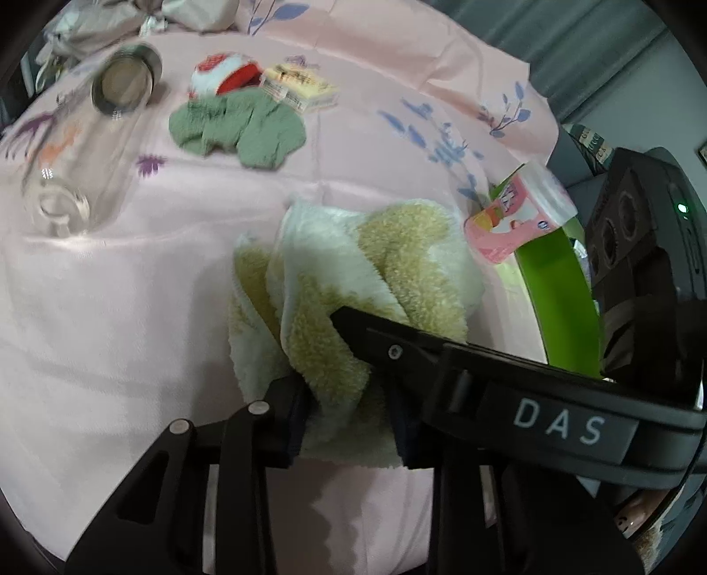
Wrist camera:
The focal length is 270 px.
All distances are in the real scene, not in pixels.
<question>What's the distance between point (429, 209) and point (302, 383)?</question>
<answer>9.7cm</answer>
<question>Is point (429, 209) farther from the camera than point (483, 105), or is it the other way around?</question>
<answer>point (483, 105)</answer>
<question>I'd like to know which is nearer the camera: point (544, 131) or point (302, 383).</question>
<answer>point (302, 383)</answer>
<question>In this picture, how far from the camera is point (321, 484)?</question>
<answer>10.1cm</answer>
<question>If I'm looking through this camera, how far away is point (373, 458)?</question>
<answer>10.2cm</answer>
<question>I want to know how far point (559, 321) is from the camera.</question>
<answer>21.8cm</answer>
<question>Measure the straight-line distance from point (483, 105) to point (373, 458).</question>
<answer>68.1cm</answer>
